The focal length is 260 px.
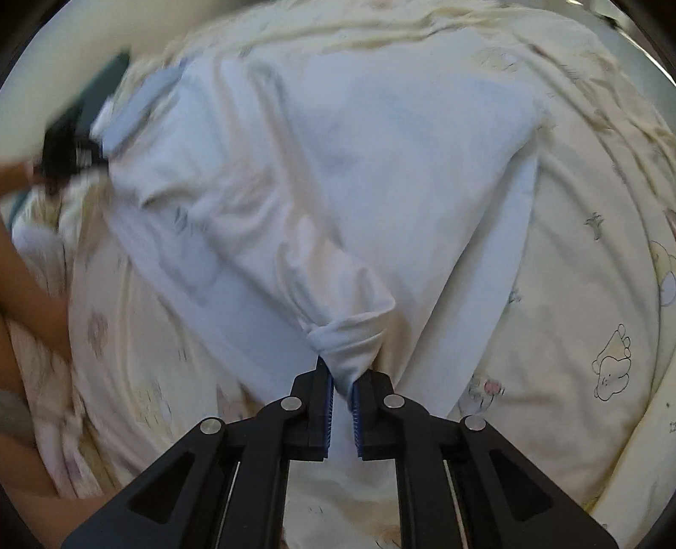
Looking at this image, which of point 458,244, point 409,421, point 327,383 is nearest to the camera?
point 409,421

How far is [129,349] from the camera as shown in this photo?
0.198 metres

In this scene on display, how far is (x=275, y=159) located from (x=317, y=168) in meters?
0.036

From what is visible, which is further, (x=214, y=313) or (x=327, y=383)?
(x=214, y=313)

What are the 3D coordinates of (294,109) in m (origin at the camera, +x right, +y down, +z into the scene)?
(-0.040, -0.154, 0.207)

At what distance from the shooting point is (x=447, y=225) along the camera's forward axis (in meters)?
0.147

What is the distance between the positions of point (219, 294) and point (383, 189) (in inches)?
5.52

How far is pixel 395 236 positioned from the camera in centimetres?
15.3

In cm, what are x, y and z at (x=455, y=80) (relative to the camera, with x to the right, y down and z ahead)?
(10.4, -17.4, 16.9)

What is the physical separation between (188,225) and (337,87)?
183mm

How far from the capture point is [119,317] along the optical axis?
8.11 inches

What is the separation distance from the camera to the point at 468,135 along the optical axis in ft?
0.519

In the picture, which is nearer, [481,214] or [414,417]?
[414,417]

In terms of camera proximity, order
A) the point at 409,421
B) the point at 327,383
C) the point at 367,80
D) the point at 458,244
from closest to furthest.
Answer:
1. the point at 409,421
2. the point at 327,383
3. the point at 458,244
4. the point at 367,80

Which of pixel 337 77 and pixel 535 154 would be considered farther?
pixel 337 77

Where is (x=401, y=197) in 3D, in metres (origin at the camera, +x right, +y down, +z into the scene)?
(0.040, -0.050, 0.160)

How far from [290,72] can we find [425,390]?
32.1 cm

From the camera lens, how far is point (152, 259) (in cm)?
21.0

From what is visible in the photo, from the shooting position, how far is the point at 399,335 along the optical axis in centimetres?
13.6

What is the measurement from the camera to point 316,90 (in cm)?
20.2

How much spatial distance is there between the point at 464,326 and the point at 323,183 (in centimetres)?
13.8

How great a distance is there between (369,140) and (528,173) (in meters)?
0.125

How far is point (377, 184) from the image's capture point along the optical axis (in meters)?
0.168
